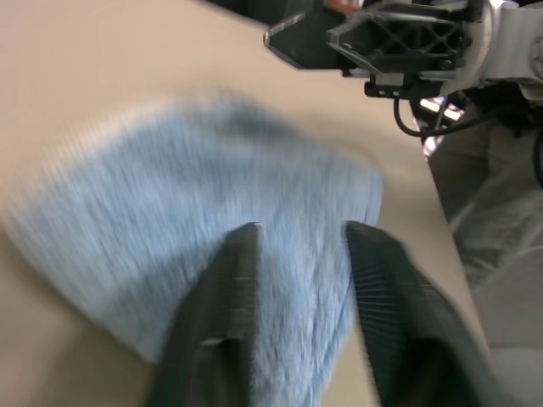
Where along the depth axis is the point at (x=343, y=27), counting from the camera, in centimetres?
15.0 cm
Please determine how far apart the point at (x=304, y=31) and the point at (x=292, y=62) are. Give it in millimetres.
17 mm
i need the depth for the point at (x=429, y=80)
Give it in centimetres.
18.6 cm
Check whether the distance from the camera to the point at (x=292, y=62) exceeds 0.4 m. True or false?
false
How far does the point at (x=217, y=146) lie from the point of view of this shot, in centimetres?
20.7 cm
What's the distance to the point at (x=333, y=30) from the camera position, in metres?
0.149 m
